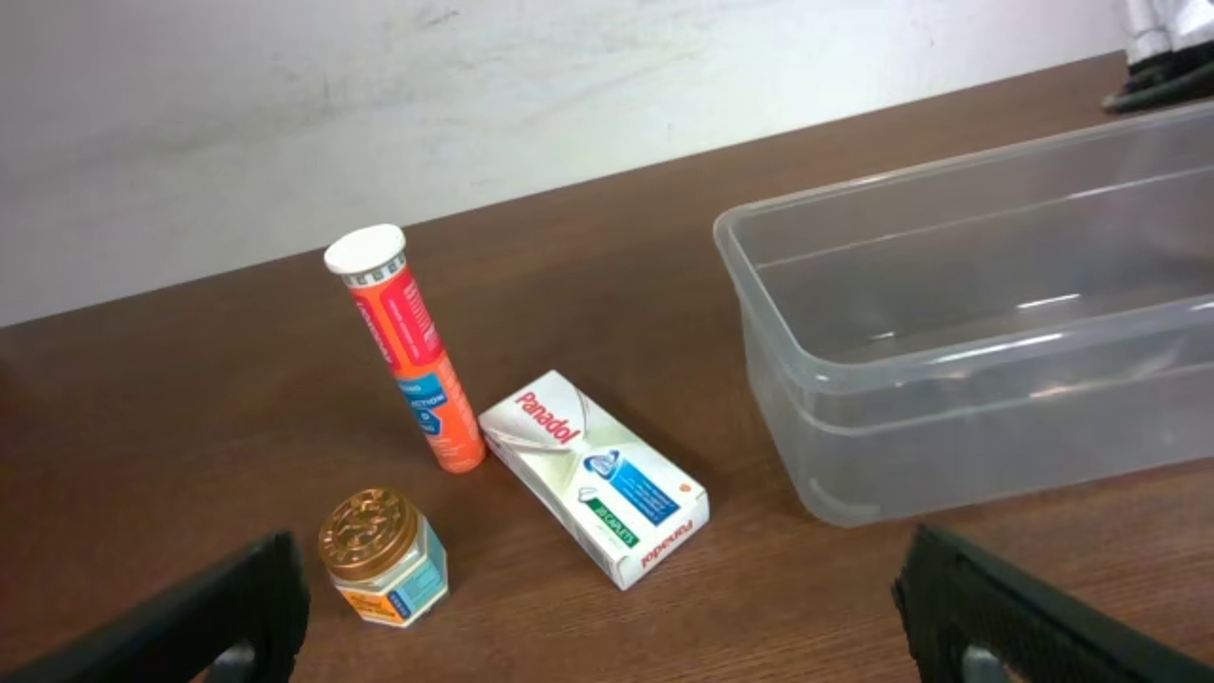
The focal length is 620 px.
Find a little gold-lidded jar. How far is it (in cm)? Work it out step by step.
Pixel: (382, 549)
Edge pixels: (340, 505), (427, 607)
Span in the image = √((427 - 340)² + (607 - 505)²) = 134 px
True span ≈ 5.7 cm
Depth = focal length · true span / span in the image = 620 · 5.7 / 134 = 26.4 cm
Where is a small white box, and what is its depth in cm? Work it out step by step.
Pixel: (626, 501)
Edge pixels: (551, 508), (632, 433)
Span in the image = √((632 - 551)² + (508 - 433)²) = 110 px
True span ≈ 5.1 cm
Depth = focal length · true span / span in the image = 620 · 5.1 / 110 = 28.7 cm
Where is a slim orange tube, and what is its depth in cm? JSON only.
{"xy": [365, 257], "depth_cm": 25.5}
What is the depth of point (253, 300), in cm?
53.3
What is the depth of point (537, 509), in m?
0.304
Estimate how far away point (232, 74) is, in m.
0.524
